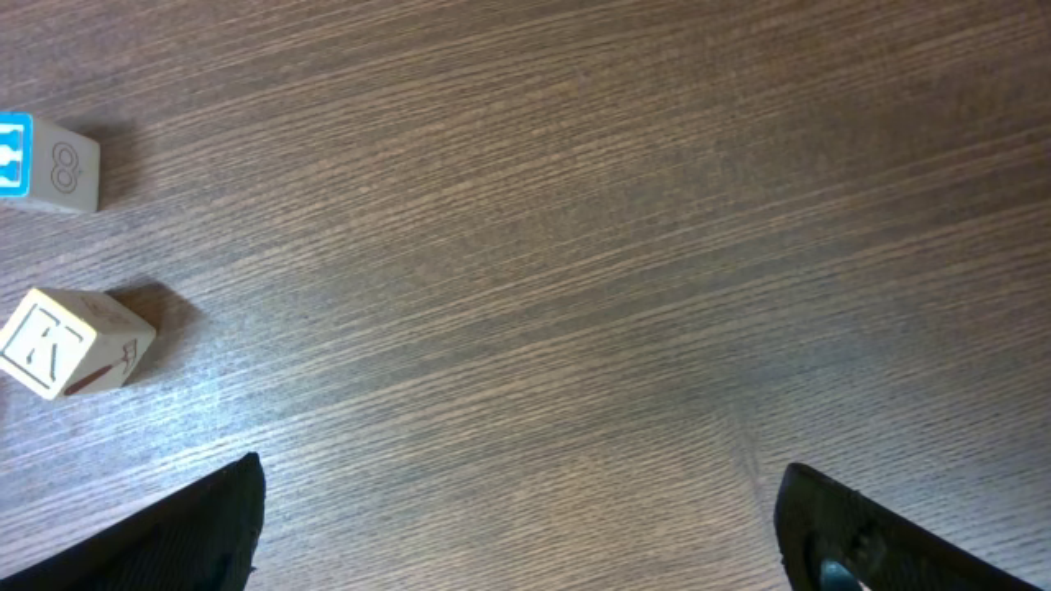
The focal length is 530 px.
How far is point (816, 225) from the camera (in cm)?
21.4
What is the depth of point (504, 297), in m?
0.21
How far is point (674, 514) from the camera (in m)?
0.21
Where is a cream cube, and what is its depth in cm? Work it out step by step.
Pixel: (74, 337)
Edge pixels: (37, 393), (104, 294)
Apparent size = sqrt((104 - 37)**2 + (393 - 294)**2) = 120 px
Real size ~ 4.2 cm
Depth = focal length * real size / apparent size = 530 * 4.2 / 120 = 18.6 cm
